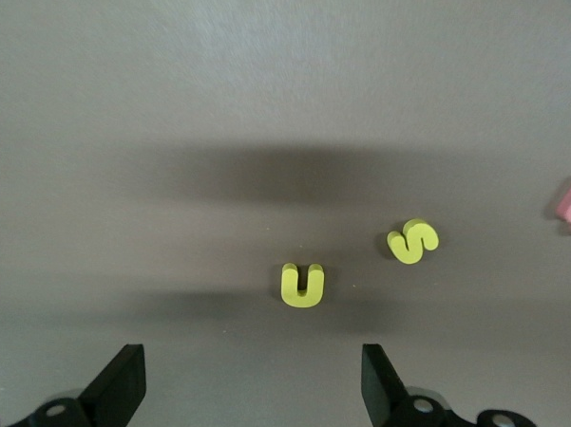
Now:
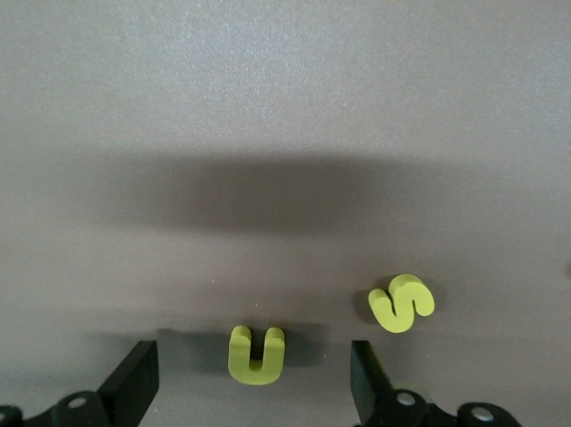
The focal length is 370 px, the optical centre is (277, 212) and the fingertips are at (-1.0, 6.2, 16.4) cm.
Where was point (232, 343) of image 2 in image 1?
[283, 276]
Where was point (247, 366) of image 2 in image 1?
[295, 293]
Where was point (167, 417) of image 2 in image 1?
[232, 338]
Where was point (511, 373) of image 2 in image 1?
[502, 293]
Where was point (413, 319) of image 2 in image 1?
[422, 253]
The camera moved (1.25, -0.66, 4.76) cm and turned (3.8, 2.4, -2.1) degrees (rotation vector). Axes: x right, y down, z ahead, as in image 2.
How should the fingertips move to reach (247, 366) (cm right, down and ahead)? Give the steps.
Same point in image 1: (295, 293)
Lens distortion: small
Corrected for the turn = (295, 293) rotated by (-3.8, -2.4, 2.1) degrees = (276, 319)
Parallax in y = 319 − 366 = -47 px
Pixels from centre = 319 − 212 = 107 px
Depth = (focal length × move down − pixels from centre × move ahead) / parallax = (370 × (-0.66) − 107 × 4.76) / (-47) = (-244.2 − 509.32) / (-47) = -753.52 / (-47) = 16.0 cm
Right of the camera = (x − centre x) × depth / focal length = (247 − 277) × 16.0 / 370 = -1.3 cm
Down from the camera = (y − centre y) × depth / focal length = (366 − 212) × 16.0 / 370 = 6.7 cm
Offset = (right, down, depth) − fingertips = (-1.3, 6.7, 16.0) − (-1.0, 6.2, 16.4) = (-0.3, 0.5, -0.4) cm
Would the fingertips close on that exact spot? yes
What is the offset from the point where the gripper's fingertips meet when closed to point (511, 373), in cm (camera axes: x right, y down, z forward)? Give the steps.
Same point in image 1: (502, 293)
Lens distortion: small
Corrected for the turn = (502, 293) rotated by (-3.8, -2.4, 2.1) degrees = (481, 325)
Parallax in y = 325 − 373 = -48 px
Pixels from centre = 325 − 212 = 113 px
Depth = (focal length × move down − pixels from centre × move ahead) / parallax = (370 × (-0.66) − 113 × 4.76) / (-48) = (-244.2 − 537.88) / (-48) = -782.08 / (-48) = 16.3 cm
Right of the camera ≈ 10.5 cm
Down from the camera ≈ 7.2 cm
Offset = (right, down, depth) − fingertips = (10.5, 7.2, 16.3) − (-1.0, 6.2, 16.4) = (11.5, 1.0, -0.1) cm
Would the fingertips close on that exact spot? no
